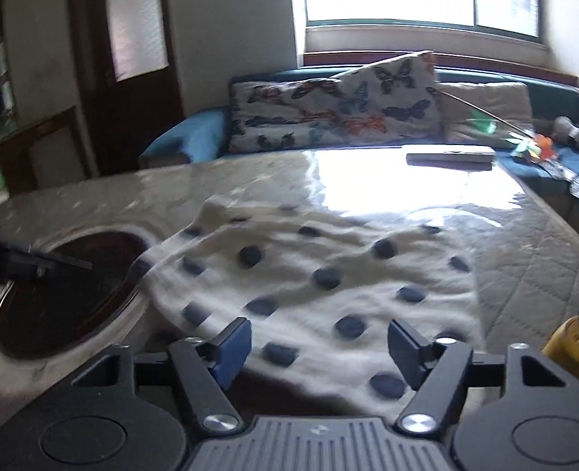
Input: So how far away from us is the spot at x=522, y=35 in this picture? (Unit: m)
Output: 1.985 m
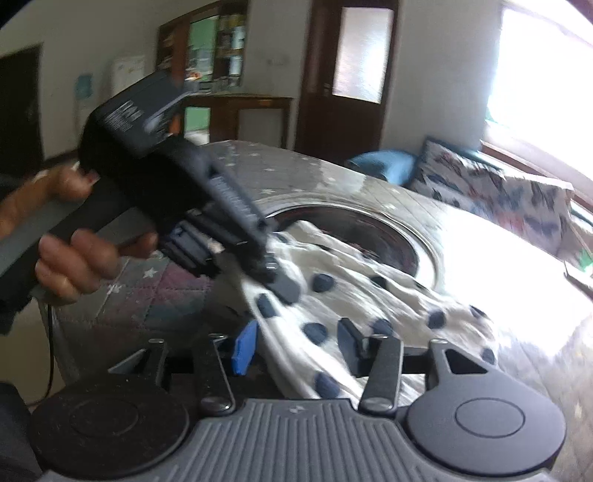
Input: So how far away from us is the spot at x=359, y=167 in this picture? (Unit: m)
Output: 1.349 m
